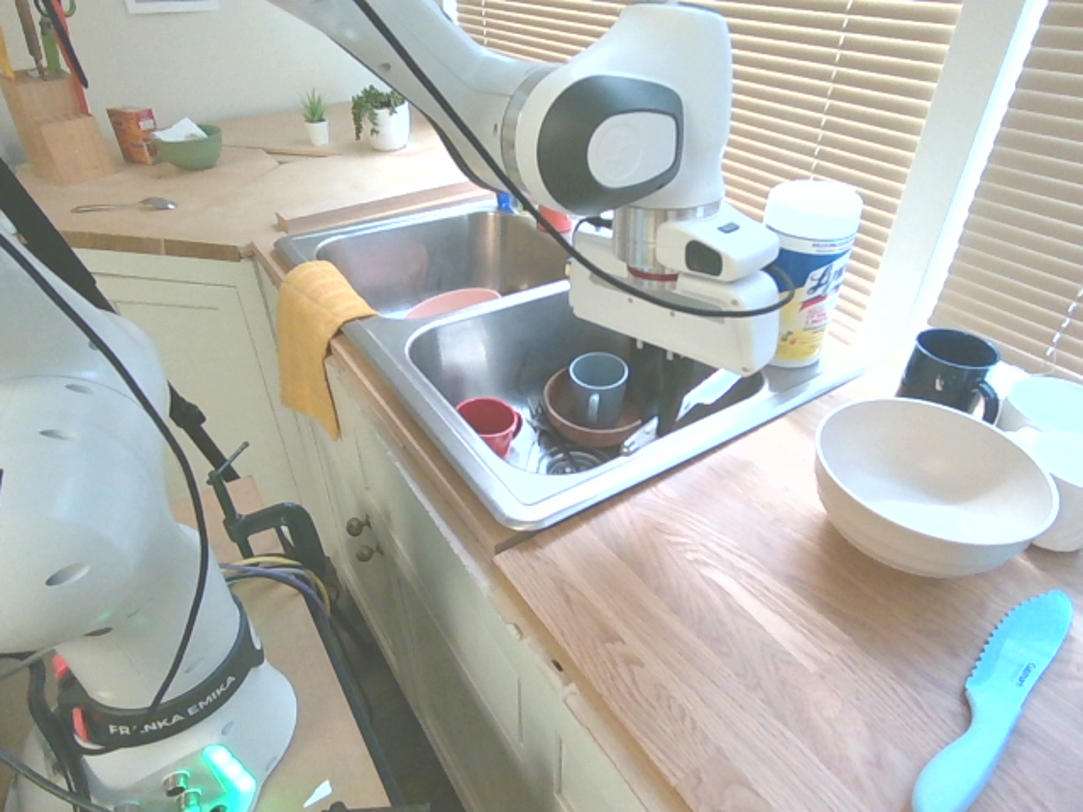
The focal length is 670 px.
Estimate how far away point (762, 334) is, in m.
0.520
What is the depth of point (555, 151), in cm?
41.8
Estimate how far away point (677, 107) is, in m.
0.435
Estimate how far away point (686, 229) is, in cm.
49.8
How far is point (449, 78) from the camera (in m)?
0.471
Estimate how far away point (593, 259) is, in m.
0.609
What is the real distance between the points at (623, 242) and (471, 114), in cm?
15.0
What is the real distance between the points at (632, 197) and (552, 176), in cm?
5.6
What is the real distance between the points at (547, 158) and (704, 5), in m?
0.151
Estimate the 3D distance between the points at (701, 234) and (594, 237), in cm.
12.5
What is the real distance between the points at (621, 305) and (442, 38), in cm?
25.7
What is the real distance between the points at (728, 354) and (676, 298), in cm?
6.4
